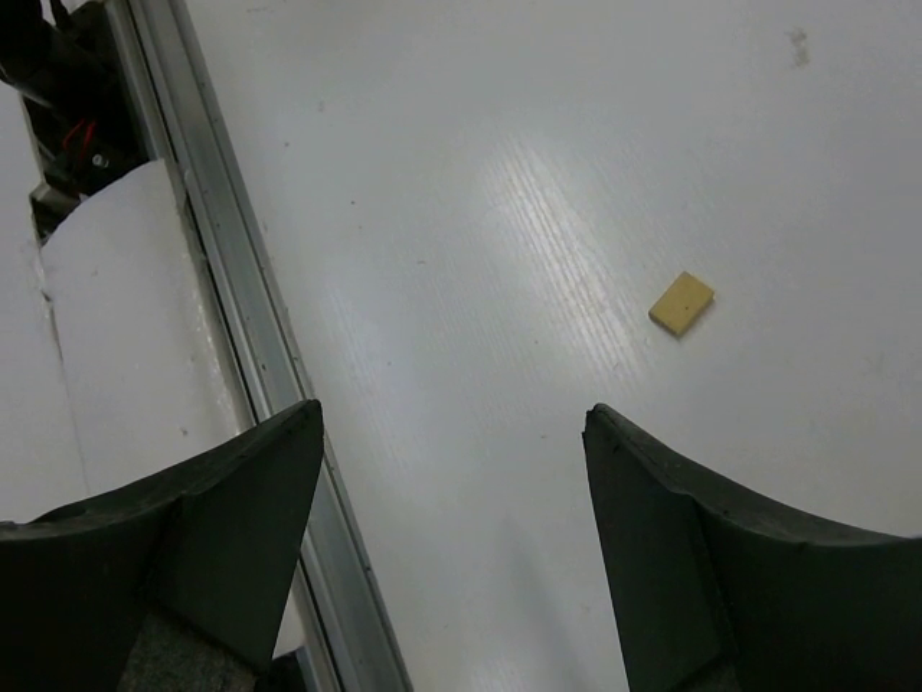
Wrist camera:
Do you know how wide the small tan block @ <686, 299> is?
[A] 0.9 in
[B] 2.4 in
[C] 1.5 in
A

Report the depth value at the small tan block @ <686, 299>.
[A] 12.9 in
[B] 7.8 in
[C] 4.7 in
A

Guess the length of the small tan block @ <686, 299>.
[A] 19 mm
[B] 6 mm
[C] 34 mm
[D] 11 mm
C

